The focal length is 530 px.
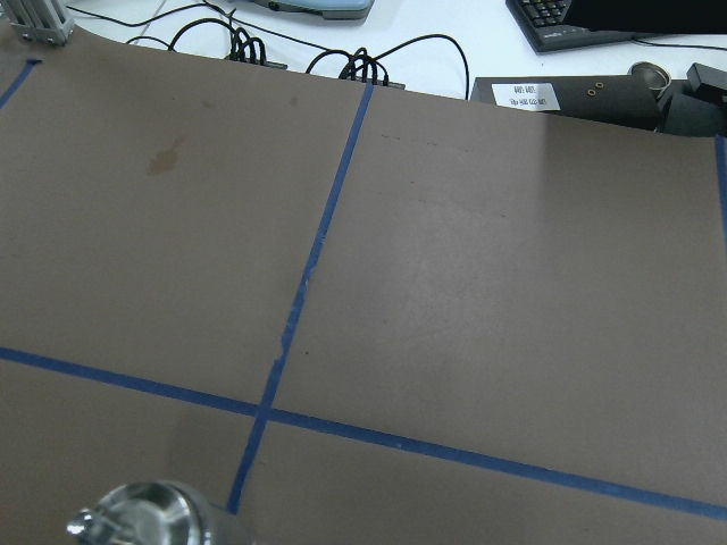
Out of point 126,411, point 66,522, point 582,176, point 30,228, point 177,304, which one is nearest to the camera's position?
point 66,522

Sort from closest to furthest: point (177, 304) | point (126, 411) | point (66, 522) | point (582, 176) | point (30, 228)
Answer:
point (66, 522)
point (126, 411)
point (177, 304)
point (30, 228)
point (582, 176)

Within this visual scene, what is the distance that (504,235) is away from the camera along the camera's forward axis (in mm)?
518

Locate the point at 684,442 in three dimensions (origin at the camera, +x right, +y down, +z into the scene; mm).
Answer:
(261, 140, 428)

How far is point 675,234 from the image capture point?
1.733ft

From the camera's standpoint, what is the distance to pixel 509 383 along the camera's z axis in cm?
44.5

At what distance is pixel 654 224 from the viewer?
0.53 m

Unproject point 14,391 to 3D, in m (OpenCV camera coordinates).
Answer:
(-0.283, 0.097, 0.423)

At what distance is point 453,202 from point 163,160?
303mm

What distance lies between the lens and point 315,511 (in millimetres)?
390

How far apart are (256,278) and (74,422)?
0.18 metres

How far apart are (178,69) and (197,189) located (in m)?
0.18

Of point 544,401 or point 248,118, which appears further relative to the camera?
point 248,118

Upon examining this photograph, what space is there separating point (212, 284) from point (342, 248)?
124 mm

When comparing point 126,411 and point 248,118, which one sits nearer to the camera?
point 126,411

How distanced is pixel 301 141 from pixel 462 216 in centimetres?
19.1

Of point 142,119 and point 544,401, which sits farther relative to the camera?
point 142,119

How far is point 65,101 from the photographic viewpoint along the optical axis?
579 millimetres

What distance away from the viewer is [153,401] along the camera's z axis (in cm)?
42.4

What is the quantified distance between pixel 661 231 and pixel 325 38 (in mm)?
555

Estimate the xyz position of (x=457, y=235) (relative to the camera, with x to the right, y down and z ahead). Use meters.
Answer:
(0.091, -0.035, 0.516)

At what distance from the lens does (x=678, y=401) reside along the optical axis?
0.44 m

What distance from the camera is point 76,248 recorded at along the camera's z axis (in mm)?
490
